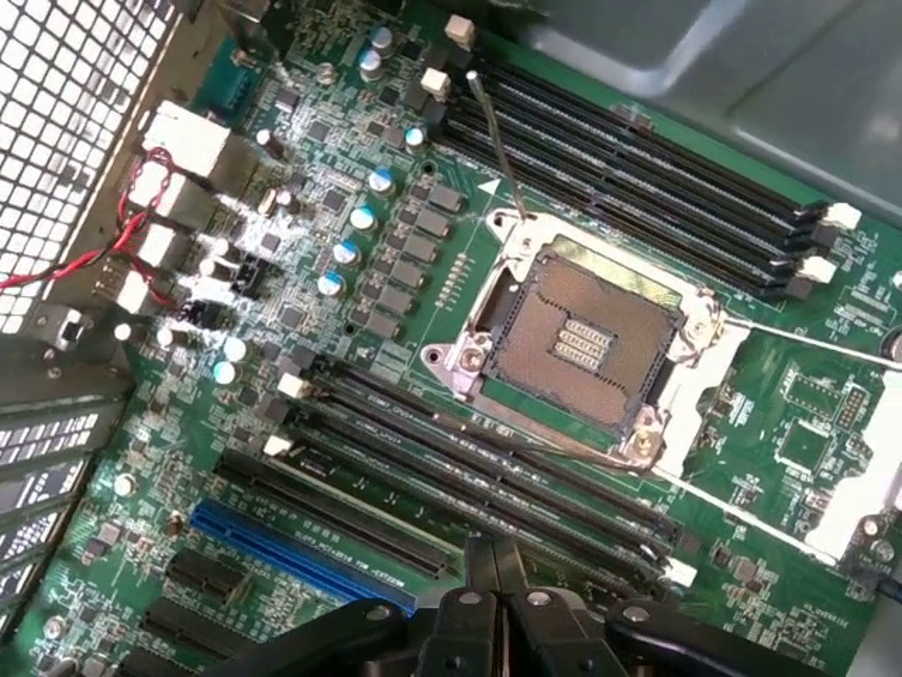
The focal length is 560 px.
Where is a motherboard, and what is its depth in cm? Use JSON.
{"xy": [637, 377], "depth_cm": 20.5}
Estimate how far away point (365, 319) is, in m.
0.206
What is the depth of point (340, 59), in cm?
20.8
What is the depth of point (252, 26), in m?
0.186
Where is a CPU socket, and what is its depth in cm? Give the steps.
Pixel: (584, 327)
Opposite edges: (479, 296), (696, 401)
Size in the image = sqrt((696 - 479)^2 + (401 - 296)^2) = 241 px
Physical size: about 8.6 cm
Depth = focal length * physical size / size in the image = 560 * 8.6 / 241 = 20.0 cm
